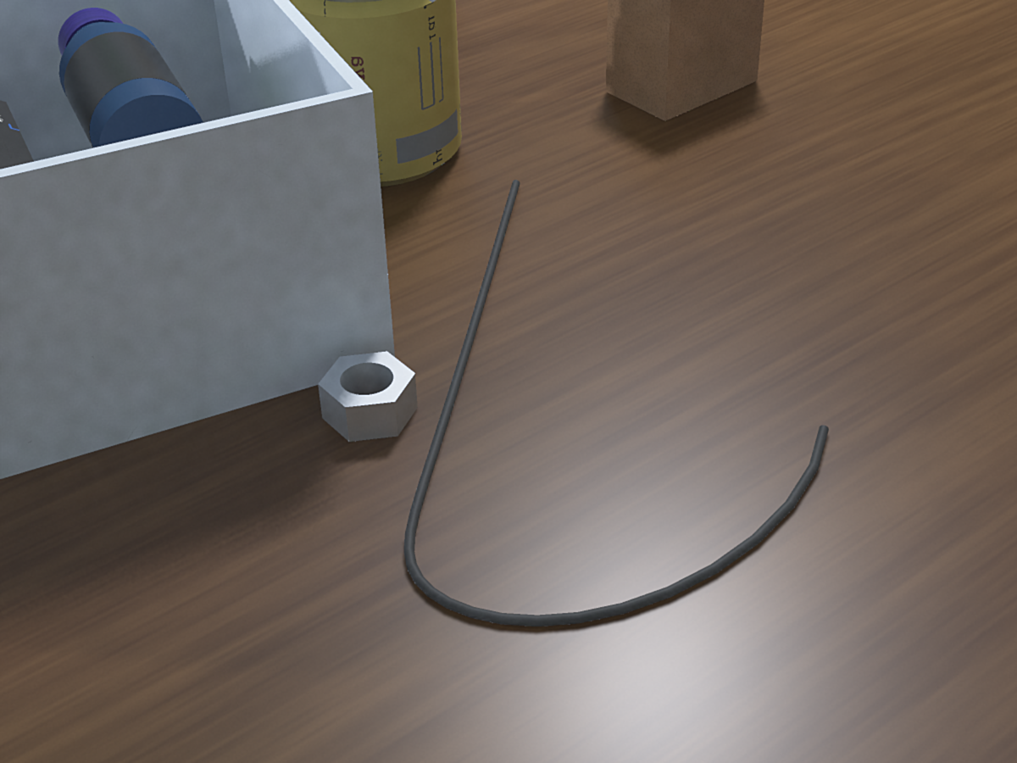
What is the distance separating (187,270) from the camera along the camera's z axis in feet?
1.751

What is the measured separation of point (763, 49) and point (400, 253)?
27.9cm

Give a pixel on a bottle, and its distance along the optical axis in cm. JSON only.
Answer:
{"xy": [119, 80], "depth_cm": 57.1}

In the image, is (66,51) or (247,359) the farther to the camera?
(66,51)

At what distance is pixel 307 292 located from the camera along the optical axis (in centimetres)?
56.2

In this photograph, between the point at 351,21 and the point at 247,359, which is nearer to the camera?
the point at 247,359

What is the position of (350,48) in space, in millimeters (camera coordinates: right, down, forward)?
(-71, -149, 662)

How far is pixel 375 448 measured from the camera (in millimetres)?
557

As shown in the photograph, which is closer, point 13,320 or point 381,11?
point 13,320

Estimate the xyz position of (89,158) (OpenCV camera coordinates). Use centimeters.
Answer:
(-14.0, -7.4, 49.3)

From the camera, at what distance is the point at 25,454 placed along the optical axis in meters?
0.546

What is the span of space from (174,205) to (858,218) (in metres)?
0.322

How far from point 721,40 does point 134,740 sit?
473 millimetres

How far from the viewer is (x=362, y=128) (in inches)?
20.99

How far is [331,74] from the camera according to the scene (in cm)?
54.8

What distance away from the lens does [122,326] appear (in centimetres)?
53.5

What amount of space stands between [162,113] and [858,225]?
313mm

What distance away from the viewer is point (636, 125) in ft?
2.479
